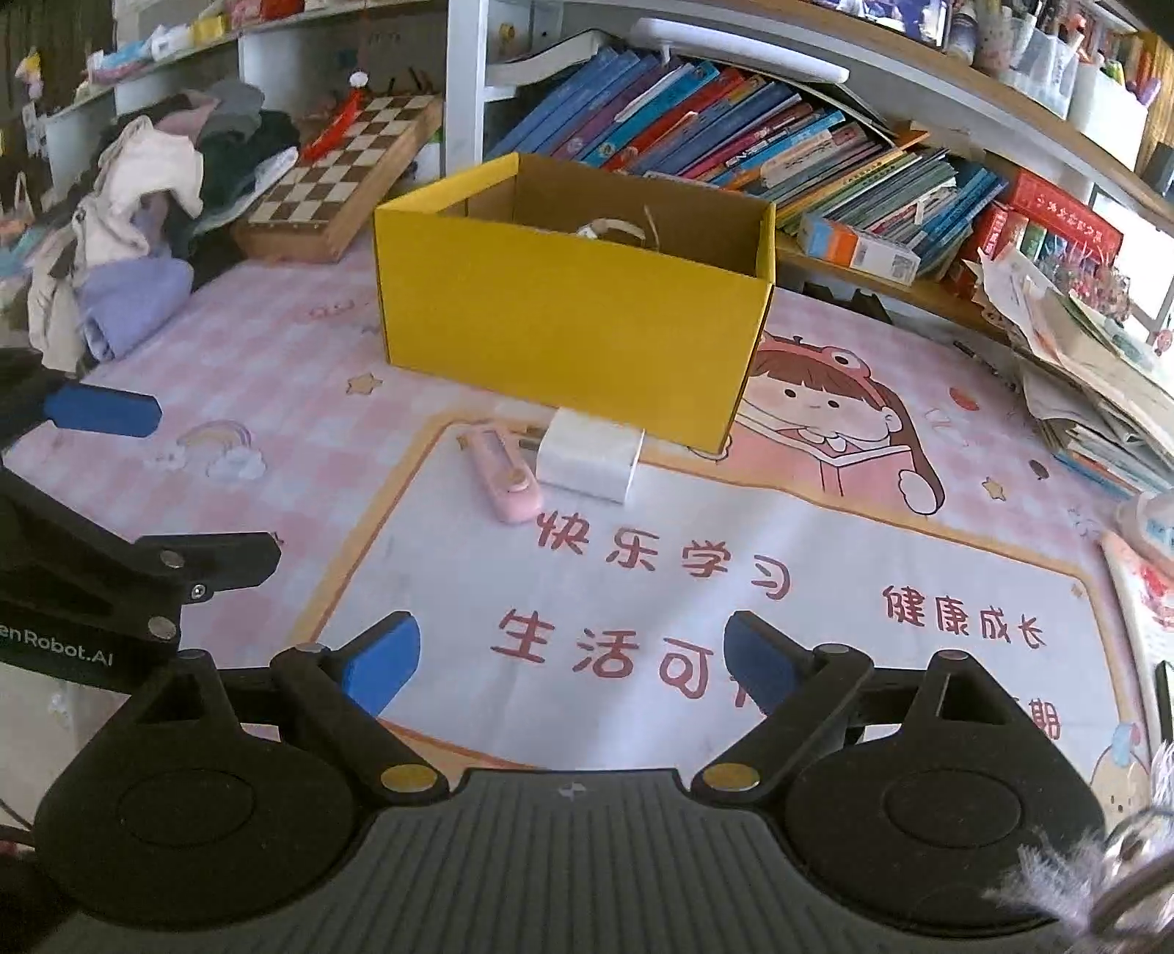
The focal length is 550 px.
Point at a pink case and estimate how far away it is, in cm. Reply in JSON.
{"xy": [505, 470], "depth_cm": 28.6}
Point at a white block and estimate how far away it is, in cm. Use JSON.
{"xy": [591, 456], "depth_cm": 28.5}
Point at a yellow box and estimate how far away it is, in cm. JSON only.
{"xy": [573, 323], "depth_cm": 30.5}
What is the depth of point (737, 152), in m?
0.537
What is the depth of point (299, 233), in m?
0.474
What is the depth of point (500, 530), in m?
0.281
